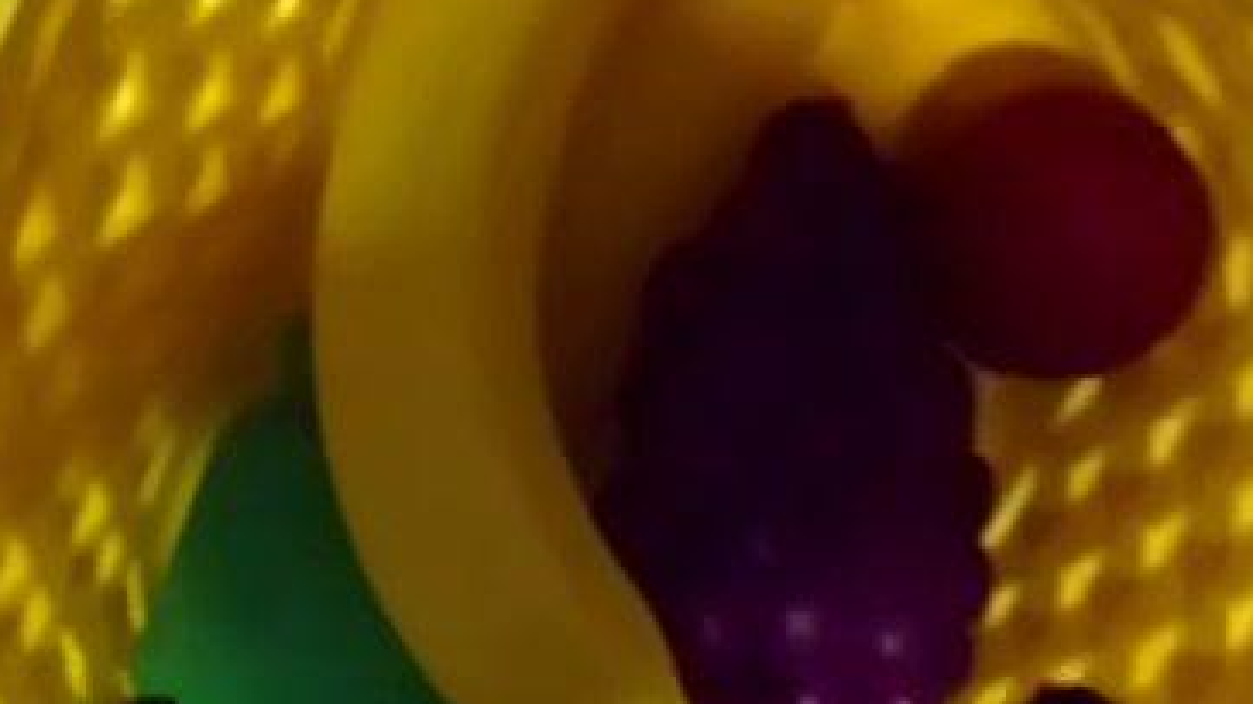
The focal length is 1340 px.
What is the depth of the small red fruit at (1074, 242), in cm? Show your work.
True size: about 4.4 cm
Edges: (1021, 86), (1116, 366)
Apparent size = sqrt((1116 - 1021)^2 + (366 - 86)^2) = 296 px
Distance from the camera = focal length * true size / apparent size = 1340 * 4.4 / 296 = 19.9 cm
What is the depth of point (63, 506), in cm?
15.3
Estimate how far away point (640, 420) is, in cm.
19.9
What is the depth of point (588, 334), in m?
0.22
